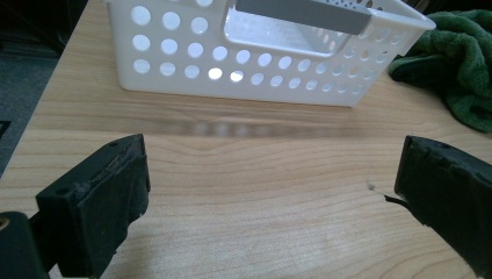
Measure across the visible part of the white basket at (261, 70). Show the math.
True span ≈ 19.6 cm
Edges: (116, 53), (404, 53)
Apparent span = 404 - 116 = 288 px
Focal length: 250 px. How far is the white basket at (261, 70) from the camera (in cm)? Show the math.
Distance = focal length · true span / apparent span = 250 · 19.6 / 288 = 17.0 cm
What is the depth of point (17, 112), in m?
0.90
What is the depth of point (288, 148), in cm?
16.9
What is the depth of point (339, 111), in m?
0.22
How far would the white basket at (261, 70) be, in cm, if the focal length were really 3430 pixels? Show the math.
Distance = focal length · true span / apparent span = 3430 · 19.6 / 288 = 233.4 cm
